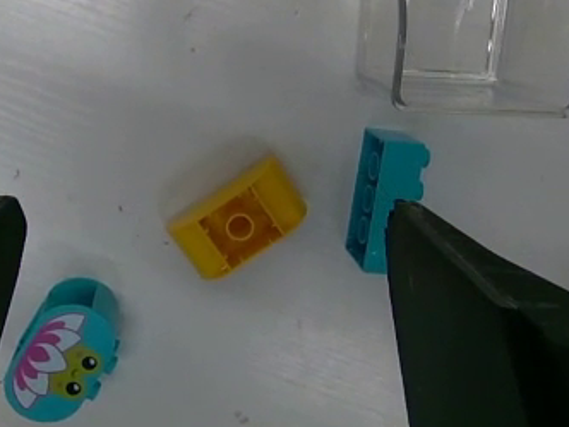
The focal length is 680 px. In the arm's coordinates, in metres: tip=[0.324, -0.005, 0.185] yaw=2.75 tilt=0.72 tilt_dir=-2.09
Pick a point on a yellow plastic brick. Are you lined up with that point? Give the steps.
Yellow plastic brick: pixel (237, 216)
Spot straight below the gripper: (166, 115)
Gap right in the image ≈ 0.032 m
Gap up in the image ≈ -0.045 m
Image right, in the arm's axes = (cos(yaw), sin(yaw)) = (cos(2.75), sin(2.75)) = (-0.924, 0.382)
Image up, in the arm's axes = (-sin(yaw), cos(yaw)) = (-0.382, -0.924)
Move = gap right × image right + gap up × image up = 0.032 × (-0.924, 0.382) + (-0.045) × (-0.382, -0.924) = (-0.012, 0.054) m
Target = tip + move = (0.324, -0.005) + (-0.012, 0.054) = (0.312, 0.049) m
Length of the move = √((-0.012)² + 0.054²) = 0.055 m
Lined up (within 0.02 m)? 0.055 ≥ 0.02, so no
